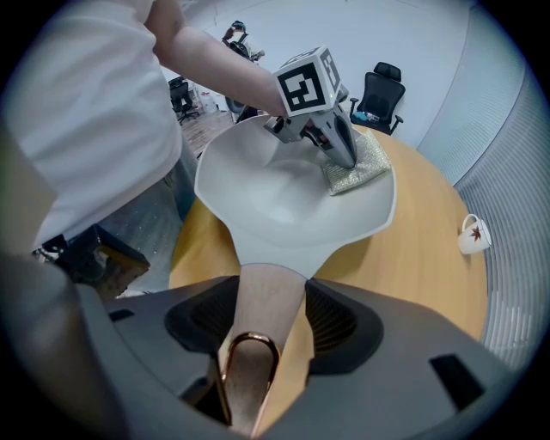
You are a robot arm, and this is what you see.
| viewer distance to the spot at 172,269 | 19.8 centimetres. |
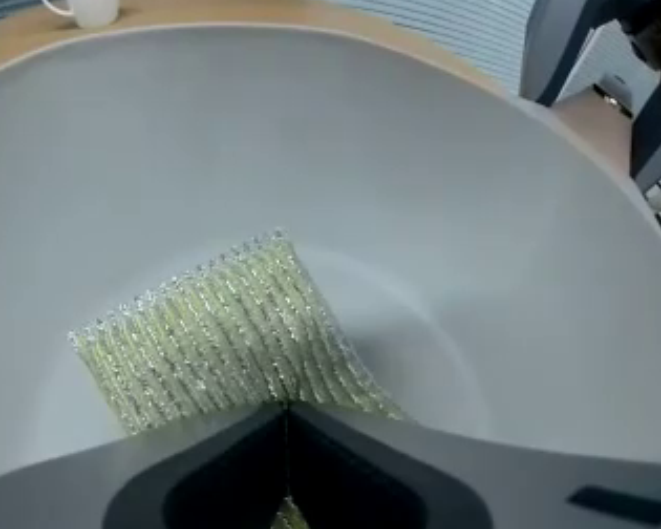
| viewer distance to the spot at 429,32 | 81.8 centimetres. |
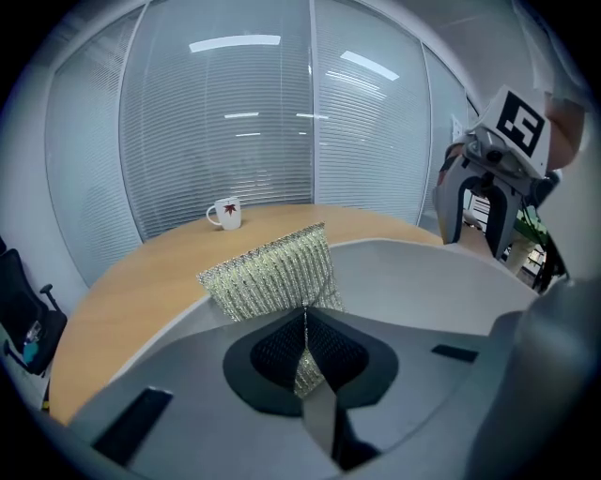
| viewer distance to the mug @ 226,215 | 39.8 centimetres. |
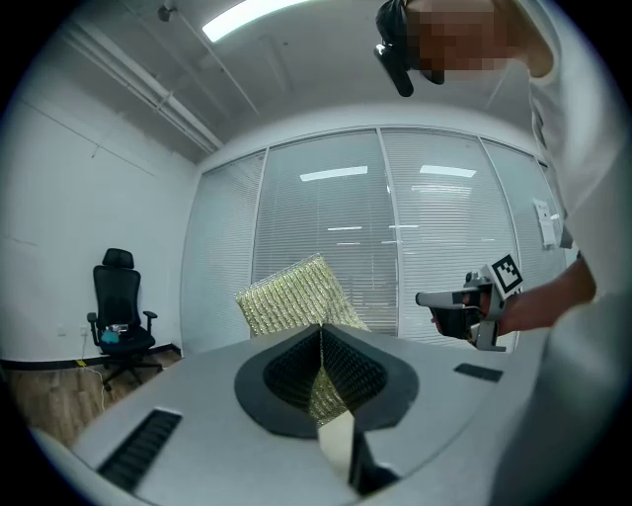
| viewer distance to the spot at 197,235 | 148.3 centimetres. |
